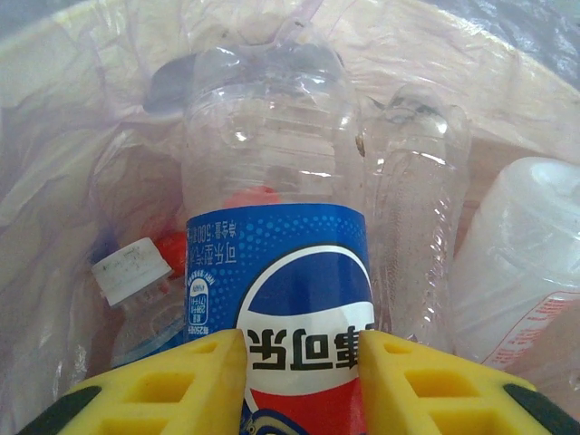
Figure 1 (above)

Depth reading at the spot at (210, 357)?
Depth: 2.9 in.
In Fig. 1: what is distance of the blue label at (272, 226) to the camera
About 2.8 in.
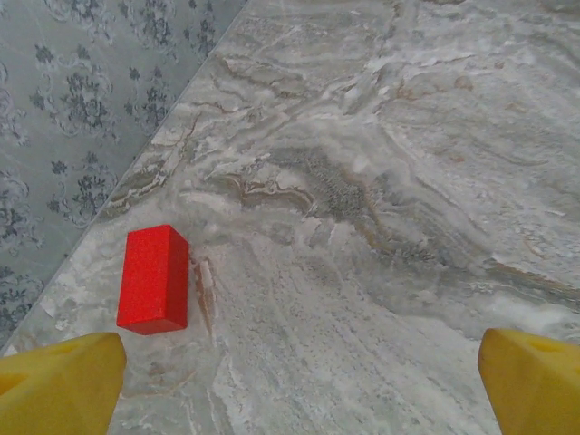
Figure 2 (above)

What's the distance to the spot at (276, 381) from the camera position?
Approximately 7.7 in.
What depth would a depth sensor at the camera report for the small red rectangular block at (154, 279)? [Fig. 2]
Somewhere near 8.1 in.
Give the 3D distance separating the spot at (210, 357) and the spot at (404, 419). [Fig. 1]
Just about 1.6 in.
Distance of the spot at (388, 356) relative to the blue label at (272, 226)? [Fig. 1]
roughly 1.4 in
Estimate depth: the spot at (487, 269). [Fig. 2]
About 8.0 in.
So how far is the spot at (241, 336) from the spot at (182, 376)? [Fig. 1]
I get 0.8 in.
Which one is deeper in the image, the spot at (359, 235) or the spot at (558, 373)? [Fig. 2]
Farther: the spot at (359, 235)
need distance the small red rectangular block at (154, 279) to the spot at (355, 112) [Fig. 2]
It's about 7.5 in.
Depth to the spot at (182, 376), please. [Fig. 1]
Roughly 2.7 in.
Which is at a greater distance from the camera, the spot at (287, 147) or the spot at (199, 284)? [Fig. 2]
The farther one is the spot at (287, 147).
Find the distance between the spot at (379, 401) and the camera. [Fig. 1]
Close to 2.7 in.
